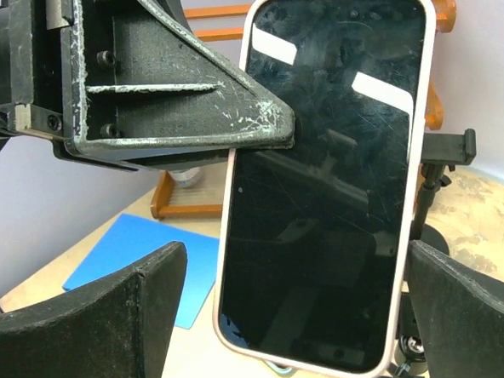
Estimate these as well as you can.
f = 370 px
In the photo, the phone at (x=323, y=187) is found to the right of the gripper.
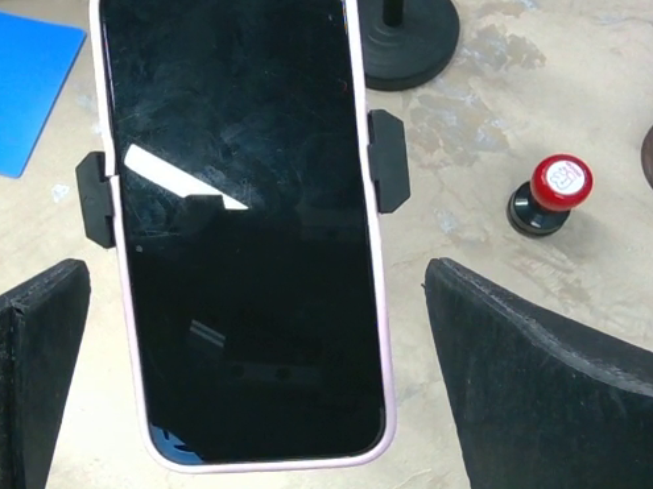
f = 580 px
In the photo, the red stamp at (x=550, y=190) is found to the right of the gripper.
